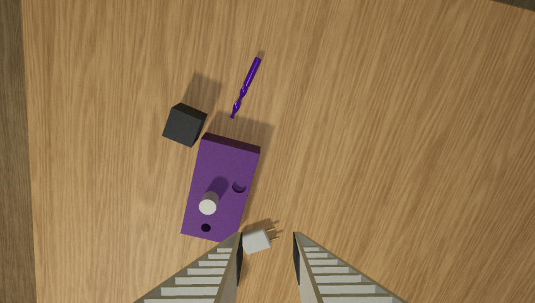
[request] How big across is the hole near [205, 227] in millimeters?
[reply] 15 millimetres.
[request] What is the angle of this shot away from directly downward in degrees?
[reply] 19°.
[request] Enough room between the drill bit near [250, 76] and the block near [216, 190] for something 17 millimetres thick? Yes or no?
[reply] Yes.
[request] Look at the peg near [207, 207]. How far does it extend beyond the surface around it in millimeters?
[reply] 25 millimetres.
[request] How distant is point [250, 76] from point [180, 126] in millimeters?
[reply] 112 millimetres.
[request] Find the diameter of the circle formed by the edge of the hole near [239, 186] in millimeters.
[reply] 20 millimetres.
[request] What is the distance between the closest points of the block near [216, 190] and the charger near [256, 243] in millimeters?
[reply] 6 millimetres.
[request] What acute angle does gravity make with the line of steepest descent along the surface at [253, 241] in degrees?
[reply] 90°.
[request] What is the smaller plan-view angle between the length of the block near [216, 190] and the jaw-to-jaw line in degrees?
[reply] 74°.
